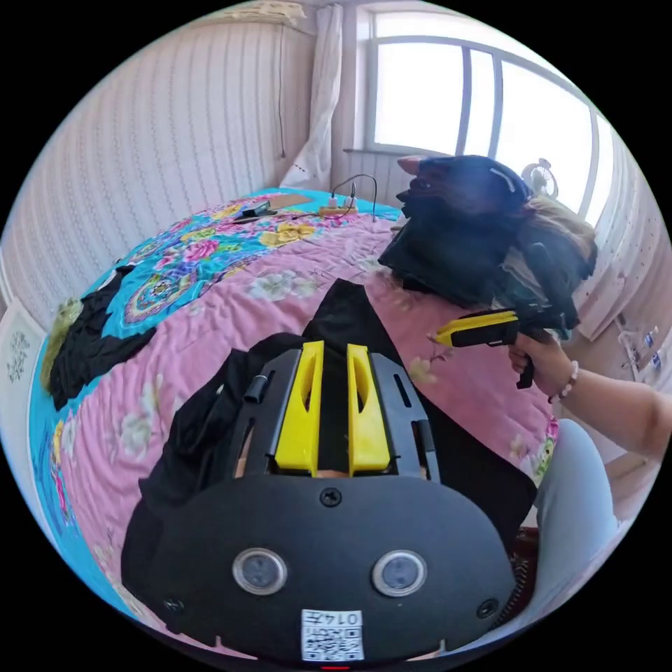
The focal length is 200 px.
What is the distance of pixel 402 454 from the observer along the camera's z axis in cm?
6.2

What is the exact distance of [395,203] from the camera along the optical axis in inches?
61.87

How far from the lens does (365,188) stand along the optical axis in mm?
1639

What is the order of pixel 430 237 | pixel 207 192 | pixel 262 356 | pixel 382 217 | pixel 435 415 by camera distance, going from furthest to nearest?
1. pixel 207 192
2. pixel 382 217
3. pixel 430 237
4. pixel 262 356
5. pixel 435 415

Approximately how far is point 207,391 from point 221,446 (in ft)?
0.355

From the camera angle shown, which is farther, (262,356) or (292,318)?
(292,318)

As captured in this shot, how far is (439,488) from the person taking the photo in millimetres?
46

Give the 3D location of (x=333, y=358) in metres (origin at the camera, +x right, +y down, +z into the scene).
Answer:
(-0.011, 0.028, 0.359)

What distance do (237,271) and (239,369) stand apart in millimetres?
417

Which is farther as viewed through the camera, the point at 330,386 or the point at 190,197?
the point at 190,197

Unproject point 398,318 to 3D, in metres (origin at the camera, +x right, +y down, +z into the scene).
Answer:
(0.145, -0.060, 0.467)

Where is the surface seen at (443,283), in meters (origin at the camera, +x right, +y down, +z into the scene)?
(0.277, -0.158, 0.467)

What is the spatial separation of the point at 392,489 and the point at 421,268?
0.530 m

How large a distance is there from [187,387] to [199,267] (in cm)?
53.7

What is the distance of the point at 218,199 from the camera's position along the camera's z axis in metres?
1.288

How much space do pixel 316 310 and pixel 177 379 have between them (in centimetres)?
35.2

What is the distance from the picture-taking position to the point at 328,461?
269 mm

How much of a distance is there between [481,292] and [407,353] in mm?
288

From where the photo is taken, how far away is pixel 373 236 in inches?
29.83

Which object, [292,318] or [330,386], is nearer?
[330,386]

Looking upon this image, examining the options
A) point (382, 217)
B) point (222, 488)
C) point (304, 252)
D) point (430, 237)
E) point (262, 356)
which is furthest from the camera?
point (382, 217)

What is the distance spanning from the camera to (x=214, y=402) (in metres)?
0.313

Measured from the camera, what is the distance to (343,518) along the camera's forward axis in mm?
41
